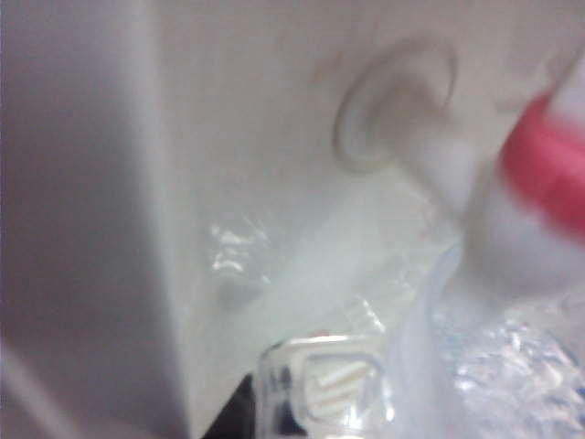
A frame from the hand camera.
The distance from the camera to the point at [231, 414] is 0.082 meters.
